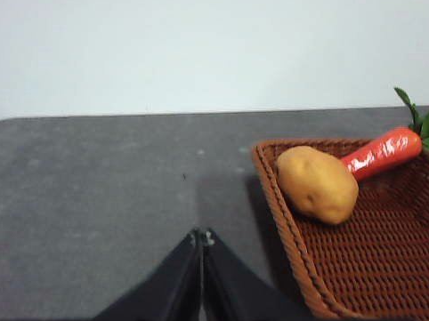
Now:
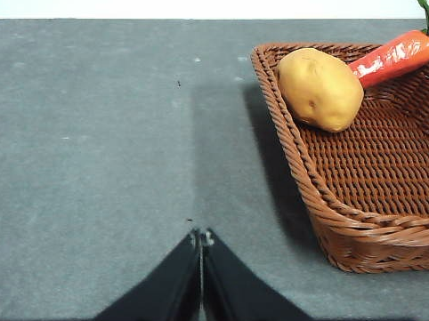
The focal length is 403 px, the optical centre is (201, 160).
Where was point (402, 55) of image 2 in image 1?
[392, 150]
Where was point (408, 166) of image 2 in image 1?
[408, 258]
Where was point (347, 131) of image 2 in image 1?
[346, 222]
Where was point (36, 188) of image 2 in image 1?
[47, 289]
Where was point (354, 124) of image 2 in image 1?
[353, 215]
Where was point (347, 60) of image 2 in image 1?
[341, 154]
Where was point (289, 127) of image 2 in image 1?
[289, 226]
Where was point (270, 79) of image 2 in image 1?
[269, 176]
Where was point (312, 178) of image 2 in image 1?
[313, 279]
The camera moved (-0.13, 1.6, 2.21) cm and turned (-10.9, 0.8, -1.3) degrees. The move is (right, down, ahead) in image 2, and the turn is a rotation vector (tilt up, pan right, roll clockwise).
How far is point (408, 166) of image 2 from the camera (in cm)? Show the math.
In image 1: (408, 258)
Lens distortion: small
Corrected for the turn = (408, 258) rotated by (10.9, -0.8, 1.3) degrees = (394, 183)
Parallax in y = 183 − 166 = 17 px
Pixels from centre = 183 − 160 = 23 px
Depth = (focal length × move down − pixels from centre × move ahead) ÷ parallax = (403 × 1.6 − 23 × 2.21) ÷ 17 = (644.8 − 50.83) ÷ 17 = 593.97 ÷ 17 = 34.9 cm
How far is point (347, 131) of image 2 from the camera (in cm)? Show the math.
In image 1: (346, 222)
Lens distortion: small
Corrected for the turn = (346, 222) rotated by (10.9, -0.8, 1.3) degrees = (337, 148)
Parallax in y = 148 − 131 = 17 px
Pixels from centre = 148 − 160 = -12 px
Depth = (focal length × move down − pixels from centre × move ahead) ÷ parallax = (403 × 1.6 − (-12) × 2.21) ÷ 17 = (644.8 − (-26.52)) ÷ 17 = 671.32 ÷ 17 = 39.5 cm
